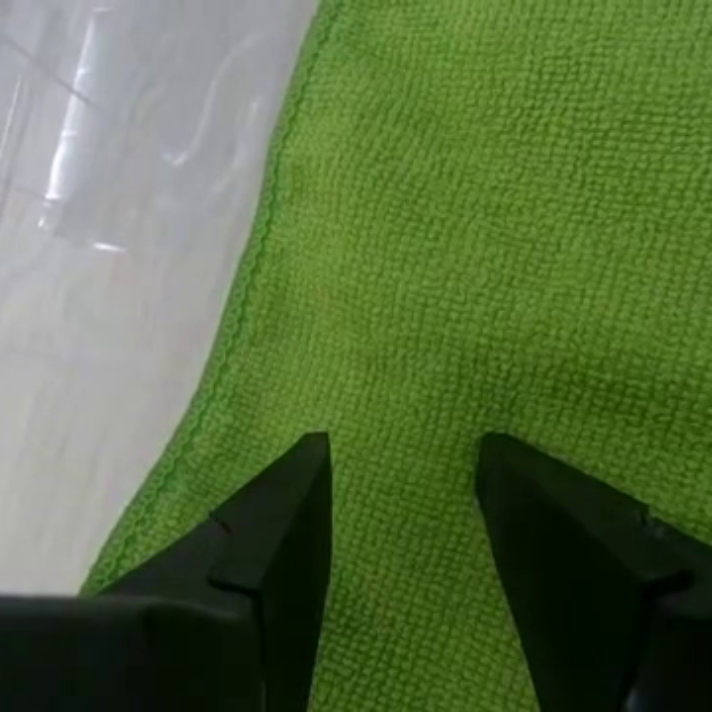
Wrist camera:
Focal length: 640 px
(1) how far left or right do the fingers have to go to be in line with the lime-green soft towel at pixel [606, 236]
Solution: Roughly 3.5cm right.
(2) How far in front of the tool tip does the lime-green soft towel at pixel [606, 236] sit along the tool axis, ignoring sideways offset?
Solution: About 1.7cm along the axis.
